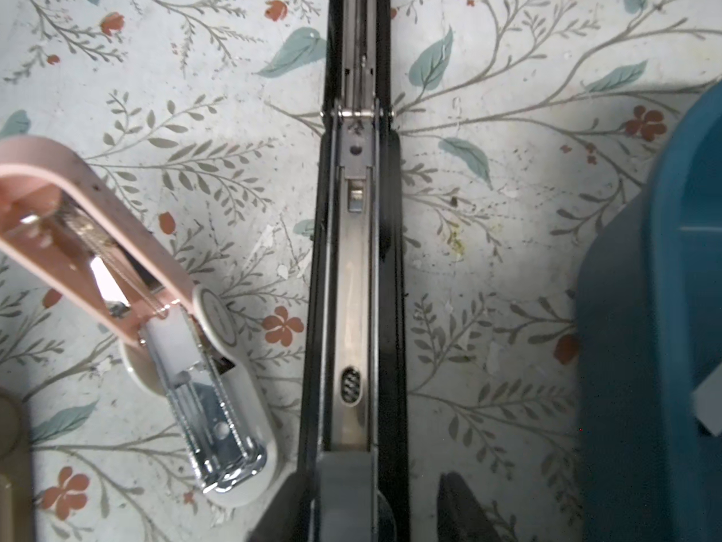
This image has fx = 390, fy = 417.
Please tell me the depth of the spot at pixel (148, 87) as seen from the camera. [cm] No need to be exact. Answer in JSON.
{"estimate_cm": 18}

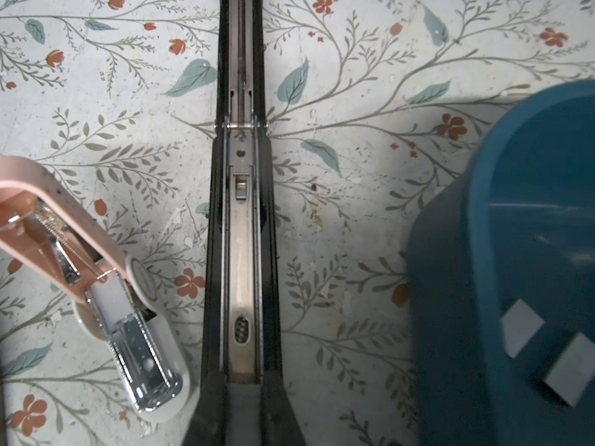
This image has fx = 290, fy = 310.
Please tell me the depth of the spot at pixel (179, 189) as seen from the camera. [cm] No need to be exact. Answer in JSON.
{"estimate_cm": 15}

